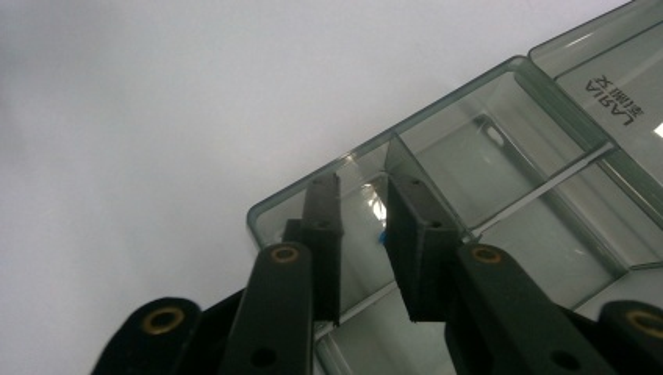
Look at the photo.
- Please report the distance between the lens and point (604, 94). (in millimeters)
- 153 mm.
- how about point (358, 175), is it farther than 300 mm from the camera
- No.
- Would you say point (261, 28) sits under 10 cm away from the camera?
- No.
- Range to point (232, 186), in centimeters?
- 16.9 cm.
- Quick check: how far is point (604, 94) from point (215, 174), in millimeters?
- 187 mm.
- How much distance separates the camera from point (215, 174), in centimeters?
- 17.2 cm.
